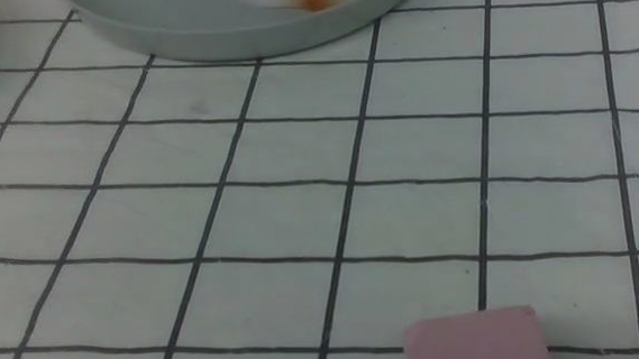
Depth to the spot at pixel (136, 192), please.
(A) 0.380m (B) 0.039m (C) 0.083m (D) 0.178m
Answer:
A
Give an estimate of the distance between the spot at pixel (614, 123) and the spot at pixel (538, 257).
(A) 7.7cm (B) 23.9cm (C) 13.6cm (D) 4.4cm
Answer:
A
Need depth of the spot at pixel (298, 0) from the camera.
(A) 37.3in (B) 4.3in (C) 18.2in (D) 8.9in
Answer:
C
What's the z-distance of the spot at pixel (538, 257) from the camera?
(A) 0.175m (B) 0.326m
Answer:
B
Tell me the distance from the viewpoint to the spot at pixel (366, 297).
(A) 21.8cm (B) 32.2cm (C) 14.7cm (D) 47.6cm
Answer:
B
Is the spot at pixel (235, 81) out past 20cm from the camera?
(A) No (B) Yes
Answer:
B
